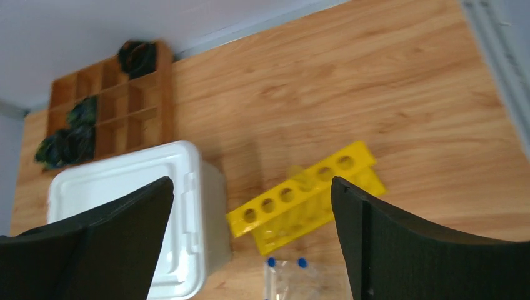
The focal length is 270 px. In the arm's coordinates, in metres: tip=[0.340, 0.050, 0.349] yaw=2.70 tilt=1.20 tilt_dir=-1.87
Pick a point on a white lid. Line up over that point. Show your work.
White lid: at (92, 184)
Going straight down, the gripper lands at: (322, 217)
Offset right in the picture ≈ -0.340 m
Offset up in the picture ≈ 0.046 m
Picture right, in the arm's axes = (cos(yaw), sin(yaw)) = (cos(2.70), sin(2.70)) = (-0.904, 0.427)
Picture up, in the arm's axes = (-sin(yaw), cos(yaw)) = (-0.427, -0.904)
Move = offset right · picture right + offset up · picture up = -0.340 · (-0.904, 0.427) + 0.046 · (-0.427, -0.904) = (0.288, -0.187) m
New position = tip + move = (0.340, 0.050) + (0.288, -0.187) = (0.628, -0.137) m
Distance to move = √(0.288² + (-0.187)²) = 0.343 m
Lined up before moving (within 0.02 m)? 0.343 ≥ 0.02, so no
